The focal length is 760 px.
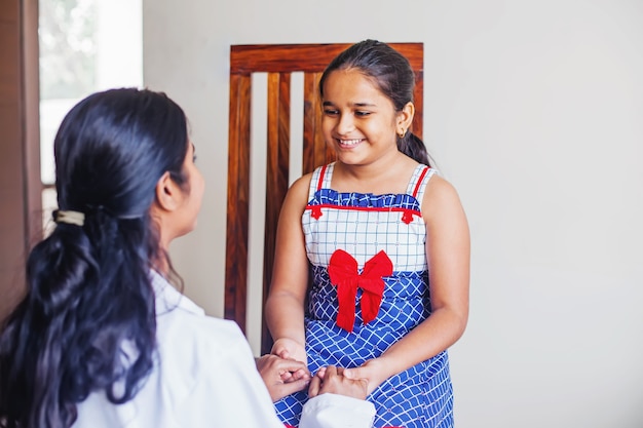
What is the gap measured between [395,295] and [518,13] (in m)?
0.76

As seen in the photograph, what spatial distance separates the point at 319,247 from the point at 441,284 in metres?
0.24

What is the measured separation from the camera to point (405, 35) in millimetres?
1801

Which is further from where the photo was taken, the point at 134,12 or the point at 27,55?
the point at 134,12

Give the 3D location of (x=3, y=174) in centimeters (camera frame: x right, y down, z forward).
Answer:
(-121, -15, 287)

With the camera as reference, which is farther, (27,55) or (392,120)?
(27,55)

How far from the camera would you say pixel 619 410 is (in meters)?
1.78

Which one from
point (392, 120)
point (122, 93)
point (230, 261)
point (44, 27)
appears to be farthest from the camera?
point (44, 27)

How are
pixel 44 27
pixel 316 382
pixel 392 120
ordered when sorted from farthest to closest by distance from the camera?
pixel 44 27 > pixel 392 120 > pixel 316 382

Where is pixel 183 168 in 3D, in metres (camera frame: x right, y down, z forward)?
(-0.18, -0.06, 0.97)

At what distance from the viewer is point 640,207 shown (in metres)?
1.70

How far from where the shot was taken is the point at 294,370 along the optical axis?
1.24 m

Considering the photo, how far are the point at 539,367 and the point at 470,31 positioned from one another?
820 millimetres

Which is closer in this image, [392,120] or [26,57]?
[392,120]

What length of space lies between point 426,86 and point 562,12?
1.13 ft

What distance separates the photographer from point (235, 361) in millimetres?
897

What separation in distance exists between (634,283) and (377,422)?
83cm

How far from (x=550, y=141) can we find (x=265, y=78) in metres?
0.70

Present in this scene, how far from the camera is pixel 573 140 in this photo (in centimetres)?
172

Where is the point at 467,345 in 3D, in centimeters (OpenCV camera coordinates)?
(36, 33, 187)

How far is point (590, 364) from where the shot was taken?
5.85ft

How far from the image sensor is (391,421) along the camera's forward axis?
3.99 ft

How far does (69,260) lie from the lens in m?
0.88
